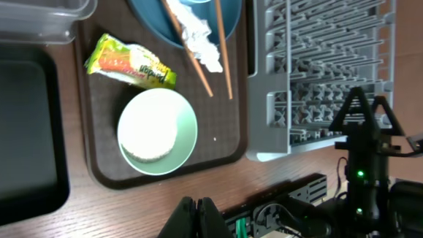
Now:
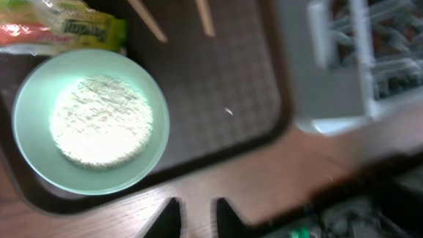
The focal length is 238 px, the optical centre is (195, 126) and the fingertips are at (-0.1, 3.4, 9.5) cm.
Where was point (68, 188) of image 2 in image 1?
[133, 169]
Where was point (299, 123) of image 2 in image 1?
[248, 153]
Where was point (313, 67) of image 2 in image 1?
[263, 124]
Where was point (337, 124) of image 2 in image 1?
[269, 156]
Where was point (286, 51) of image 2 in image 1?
[248, 111]
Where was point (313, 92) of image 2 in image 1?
[260, 137]
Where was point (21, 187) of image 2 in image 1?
[92, 166]
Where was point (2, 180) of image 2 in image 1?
[76, 160]
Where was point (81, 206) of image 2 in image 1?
[122, 186]
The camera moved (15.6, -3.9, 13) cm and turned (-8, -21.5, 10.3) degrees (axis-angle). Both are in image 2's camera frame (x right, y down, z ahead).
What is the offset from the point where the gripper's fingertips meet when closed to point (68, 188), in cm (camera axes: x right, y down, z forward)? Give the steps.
Same point in image 1: (133, 169)
Lens distortion: small
Corrected for the turn = (133, 169) rotated by (8, 21.5, -10.3) degrees = (229, 137)
Disparity in x = 229 - 68 = 161 px
Pixels from centre = 229 - 195 = 34 px
Depth = (focal length * move right - pixels from centre * move ahead) / disparity = (238 * 15.6 - 34 * 13) / 161 = (3712.8 - 442) / 161 = 3270.8 / 161 = 20.3 cm
Right of the camera = (x - centre x) * depth / focal length = (68 - 195) * 20.3 / 238 = -10.8 cm
Down from the camera = (y - centre y) * depth / focal length = (188 - 126) * 20.3 / 238 = 5.3 cm
Offset = (right, down, depth) - fingertips = (-10.8, 5.3, 20.3) - (-0.1, 3.4, 9.5) = (-10.7, 1.9, 10.8) cm
If I closed now, would that point be between the fingertips? no
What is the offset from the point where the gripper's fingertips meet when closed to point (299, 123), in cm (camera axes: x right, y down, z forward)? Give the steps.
Same point in image 1: (248, 153)
Lens distortion: small
Corrected for the turn = (248, 153) rotated by (8, 21.5, -10.3) degrees = (357, 101)
Disparity in x = 357 - 299 = 58 px
Pixels from centre = 357 - 195 = 162 px
Depth = (focal length * move right - pixels from centre * move ahead) / disparity = (238 * 15.6 - 162 * 13) / 58 = (3712.8 - 2106) / 58 = 1606.8 / 58 = 27.7 cm
Right of the camera = (x - centre x) * depth / focal length = (299 - 195) * 27.7 / 238 = 12.1 cm
Down from the camera = (y - centre y) * depth / focal length = (123 - 126) * 27.7 / 238 = -0.3 cm
Offset = (right, down, depth) - fingertips = (12.1, -0.3, 27.7) - (-0.1, 3.4, 9.5) = (12.2, -3.7, 18.2) cm
If I closed now, would that point be between the fingertips? no
